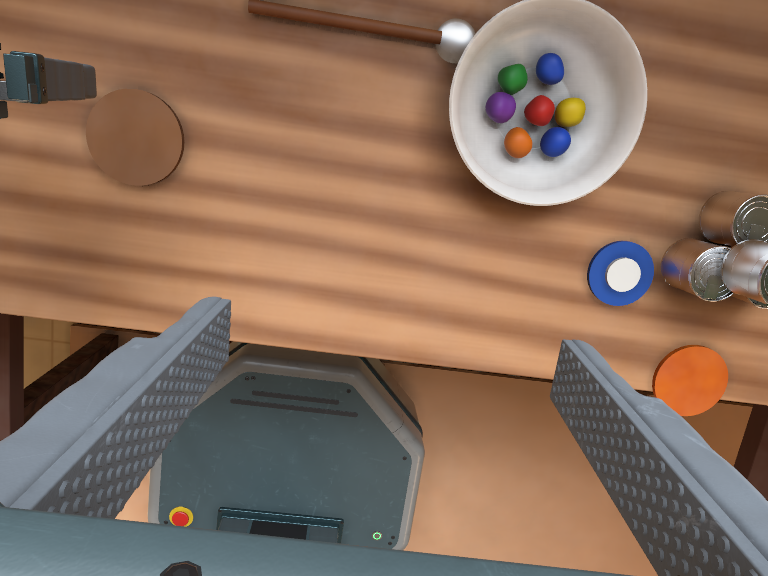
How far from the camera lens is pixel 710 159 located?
57.6 centimetres

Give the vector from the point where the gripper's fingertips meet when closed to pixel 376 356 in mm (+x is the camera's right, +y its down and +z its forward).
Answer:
(-12, 52, 403)

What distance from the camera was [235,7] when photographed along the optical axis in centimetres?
52.1

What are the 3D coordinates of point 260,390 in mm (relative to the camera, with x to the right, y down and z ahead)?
(-239, 198, 1085)

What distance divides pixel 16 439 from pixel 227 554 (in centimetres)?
6.1

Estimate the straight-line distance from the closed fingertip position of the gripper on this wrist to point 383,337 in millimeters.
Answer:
399

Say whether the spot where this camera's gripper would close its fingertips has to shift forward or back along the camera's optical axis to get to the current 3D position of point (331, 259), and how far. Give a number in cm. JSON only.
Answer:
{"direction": "forward", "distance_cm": 37.5}

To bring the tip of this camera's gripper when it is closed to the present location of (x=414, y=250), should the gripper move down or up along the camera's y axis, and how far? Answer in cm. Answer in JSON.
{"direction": "up", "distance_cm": 6.2}

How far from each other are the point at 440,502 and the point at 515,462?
8.71 inches

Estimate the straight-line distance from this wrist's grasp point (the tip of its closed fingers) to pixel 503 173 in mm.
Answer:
386

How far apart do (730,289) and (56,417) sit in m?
0.595

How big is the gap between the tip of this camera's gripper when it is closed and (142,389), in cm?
9.7

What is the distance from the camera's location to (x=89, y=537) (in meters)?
0.070

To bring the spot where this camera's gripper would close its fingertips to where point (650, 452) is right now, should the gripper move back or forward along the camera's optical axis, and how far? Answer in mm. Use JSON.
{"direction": "back", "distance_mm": 72}

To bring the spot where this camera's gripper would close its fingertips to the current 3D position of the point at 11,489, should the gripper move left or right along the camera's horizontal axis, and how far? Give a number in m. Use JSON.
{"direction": "left", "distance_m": 0.064}

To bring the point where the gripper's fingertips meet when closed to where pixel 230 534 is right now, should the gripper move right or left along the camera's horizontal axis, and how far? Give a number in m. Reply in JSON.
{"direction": "left", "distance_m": 0.024}

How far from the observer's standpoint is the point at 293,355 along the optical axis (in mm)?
1113

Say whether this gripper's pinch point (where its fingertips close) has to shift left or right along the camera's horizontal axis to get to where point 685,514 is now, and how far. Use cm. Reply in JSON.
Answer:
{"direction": "right", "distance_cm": 5.9}

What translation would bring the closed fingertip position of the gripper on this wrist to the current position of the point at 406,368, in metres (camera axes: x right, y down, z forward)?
(0.051, 0.174, 1.159)

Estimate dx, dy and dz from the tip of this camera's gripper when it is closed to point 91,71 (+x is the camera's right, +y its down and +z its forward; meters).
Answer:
(-0.227, -0.188, 0.221)
